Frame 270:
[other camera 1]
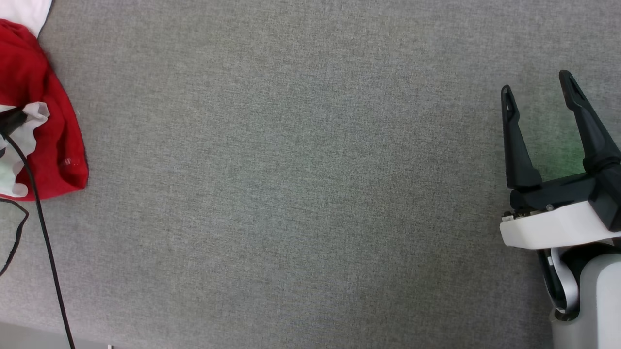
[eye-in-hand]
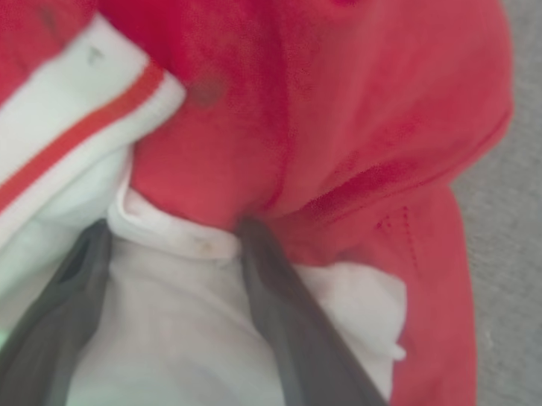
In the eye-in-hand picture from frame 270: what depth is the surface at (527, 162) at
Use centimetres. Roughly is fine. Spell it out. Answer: Ten centimetres
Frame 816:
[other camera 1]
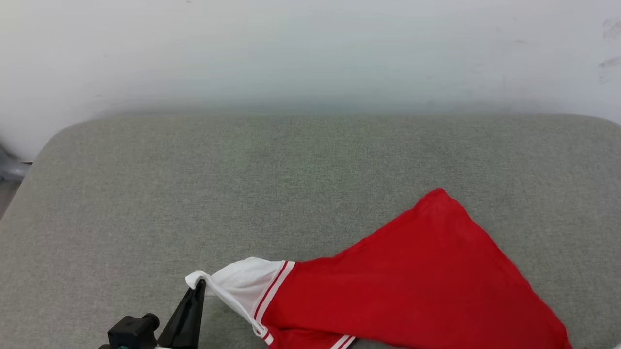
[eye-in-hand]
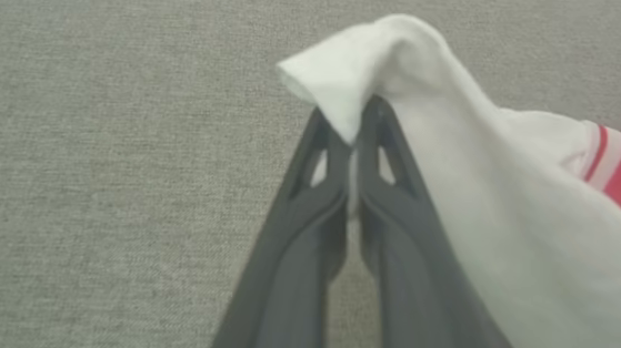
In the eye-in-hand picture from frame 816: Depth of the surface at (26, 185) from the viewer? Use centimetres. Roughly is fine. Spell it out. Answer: Twenty-one centimetres
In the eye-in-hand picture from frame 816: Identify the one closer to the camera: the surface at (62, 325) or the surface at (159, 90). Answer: The surface at (62, 325)
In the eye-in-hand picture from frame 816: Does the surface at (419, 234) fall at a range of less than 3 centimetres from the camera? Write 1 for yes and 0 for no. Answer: 0
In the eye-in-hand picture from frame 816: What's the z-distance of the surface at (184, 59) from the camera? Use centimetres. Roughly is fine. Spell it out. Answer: Twenty-six centimetres
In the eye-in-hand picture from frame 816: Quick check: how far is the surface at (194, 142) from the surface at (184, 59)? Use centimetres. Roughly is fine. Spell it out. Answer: Five centimetres
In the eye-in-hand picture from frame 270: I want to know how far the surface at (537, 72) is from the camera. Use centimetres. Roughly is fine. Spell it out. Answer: Ten centimetres
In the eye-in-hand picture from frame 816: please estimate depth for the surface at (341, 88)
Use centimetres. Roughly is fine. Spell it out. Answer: Nine centimetres
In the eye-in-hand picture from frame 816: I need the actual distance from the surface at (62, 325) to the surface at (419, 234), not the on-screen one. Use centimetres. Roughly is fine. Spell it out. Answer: Fifteen centimetres
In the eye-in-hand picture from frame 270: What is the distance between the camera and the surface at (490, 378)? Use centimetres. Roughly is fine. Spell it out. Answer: Eleven centimetres
